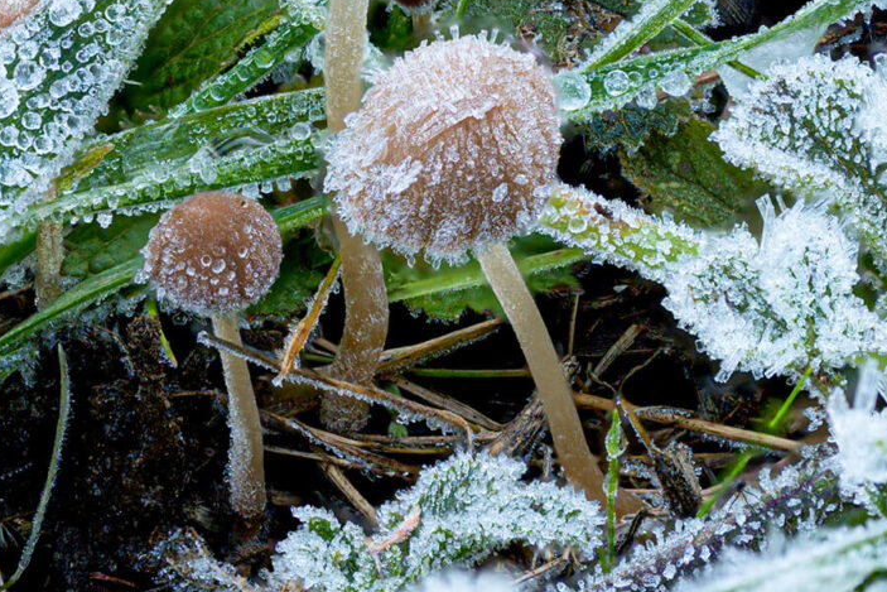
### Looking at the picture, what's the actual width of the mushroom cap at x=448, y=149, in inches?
0.7 in.

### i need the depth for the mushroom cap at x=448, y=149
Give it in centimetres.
11.8 cm.

